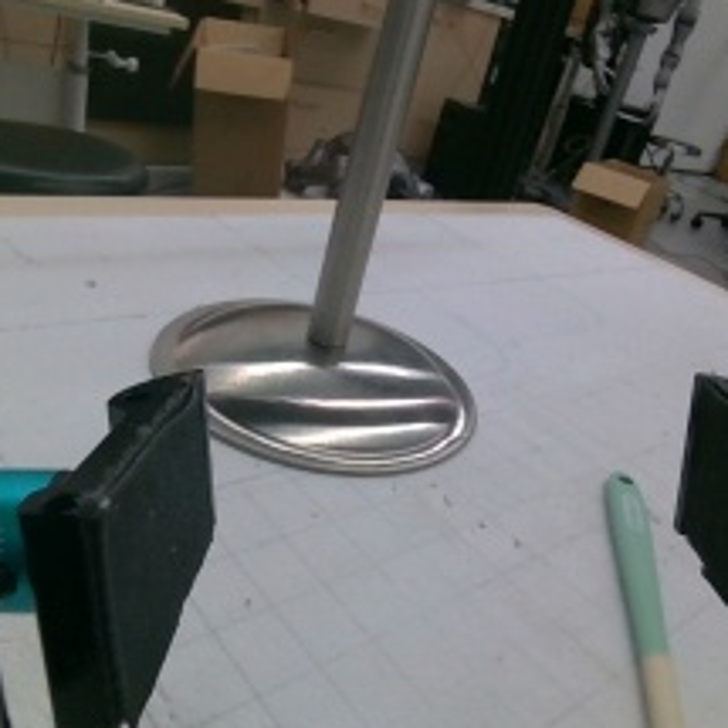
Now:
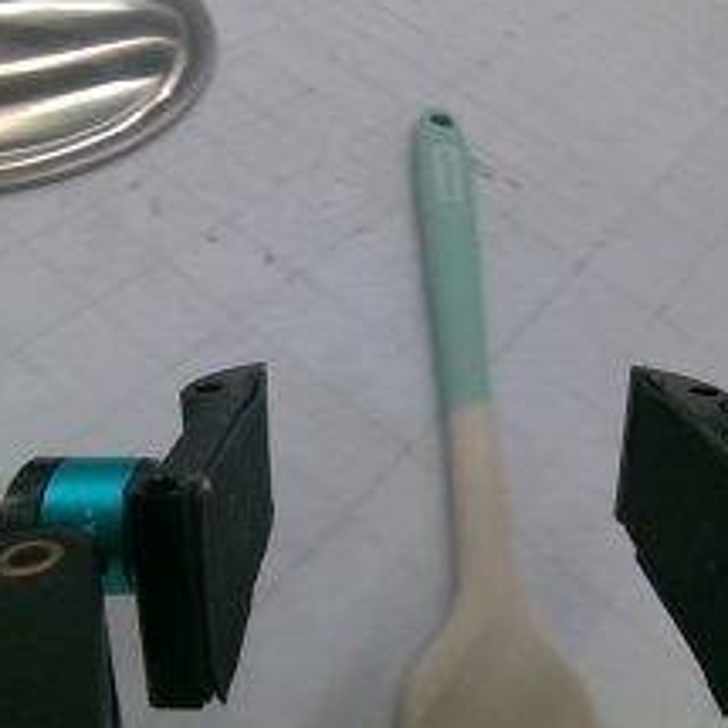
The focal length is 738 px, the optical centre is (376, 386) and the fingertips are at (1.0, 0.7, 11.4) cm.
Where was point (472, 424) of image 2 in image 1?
[658, 667]
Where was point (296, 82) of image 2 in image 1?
[528, 442]
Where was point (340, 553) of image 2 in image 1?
[575, 727]
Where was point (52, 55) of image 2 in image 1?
[391, 402]
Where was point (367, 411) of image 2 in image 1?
[587, 647]
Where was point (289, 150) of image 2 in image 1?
[526, 482]
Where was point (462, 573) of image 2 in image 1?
out of view
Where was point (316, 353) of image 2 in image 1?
[552, 605]
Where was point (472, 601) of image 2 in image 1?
out of view
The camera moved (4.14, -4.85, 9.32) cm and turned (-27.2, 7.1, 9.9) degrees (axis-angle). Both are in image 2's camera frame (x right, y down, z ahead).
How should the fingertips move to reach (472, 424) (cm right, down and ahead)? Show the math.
Match in image 1: (658, 667)
Lens distortion: small
With the camera's turn undone = (658, 667) rotated by (27.2, -7.1, -9.9) degrees = (557, 261)
Parallax in y = 261 - 424 = -163 px
Pixels from centre = 261 - 386 = -125 px
Depth = (focal length * move down - pixels from centre * move ahead) / parallax = (738 * (-4.85) - (-125) * 9.32) / (-163) = (-3579.3 - (-1165)) / (-163) = -2414.3 / (-163) = 14.8 cm
Right of the camera = (x - centre x) * depth / focal length = (472 - 376) * 14.8 / 738 = 1.9 cm
Down from the camera = (y - centre y) * depth / focal length = (424 - 386) * 14.8 / 738 = 0.8 cm
Offset = (right, down, depth) - fingertips = (1.9, 0.8, 14.8) - (1.0, 0.7, 11.4) = (0.9, 0.1, 3.4) cm
Would the fingertips close on that exact spot? no
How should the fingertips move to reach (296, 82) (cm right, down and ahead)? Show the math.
Match in image 1: (528, 442)
Lens distortion: small
With the camera's turn undone = (528, 442) rotated by (27.2, -7.1, -9.9) degrees = (418, 57)
Parallax in x = 418 - 296 = 122 px
Pixels from centre = 418 - 376 = 42 px
Depth = (focal length * move right - pixels from centre * move ahead) / parallax = (738 * 4.14 - 42 * 9.32) / 122 = (3055.32 - 391.44) / 122 = 2663.88 / 122 = 21.8 cm
Right of the camera = (x - centre x) * depth / focal length = (296 - 376) * 21.8 / 738 = -2.4 cm
Down from the camera = (y - centre y) * depth / focal length = (82 - 386) * 21.8 / 738 = -9.0 cm
Offset = (right, down, depth) - fingertips = (-2.4, -9.0, 21.8) - (1.0, 0.7, 11.4) = (-3.4, -9.7, 10.4) cm
Would the fingertips close on that exact spot? no
